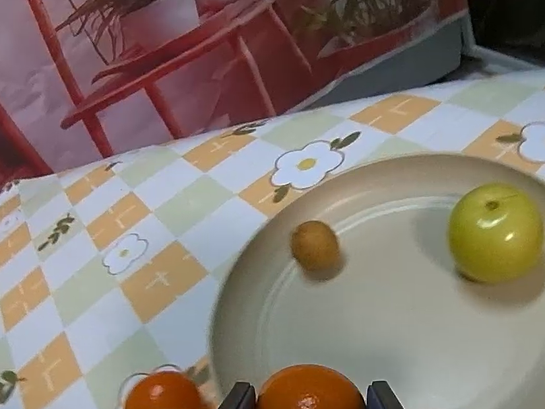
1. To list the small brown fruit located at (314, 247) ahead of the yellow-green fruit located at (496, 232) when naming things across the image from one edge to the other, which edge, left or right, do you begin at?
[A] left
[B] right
A
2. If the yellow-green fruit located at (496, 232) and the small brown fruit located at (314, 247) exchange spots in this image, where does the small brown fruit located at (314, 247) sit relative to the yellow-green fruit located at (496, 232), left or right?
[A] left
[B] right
B
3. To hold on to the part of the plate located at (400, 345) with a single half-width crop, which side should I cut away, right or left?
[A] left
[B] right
A
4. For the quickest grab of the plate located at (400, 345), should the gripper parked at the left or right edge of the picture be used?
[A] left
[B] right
B
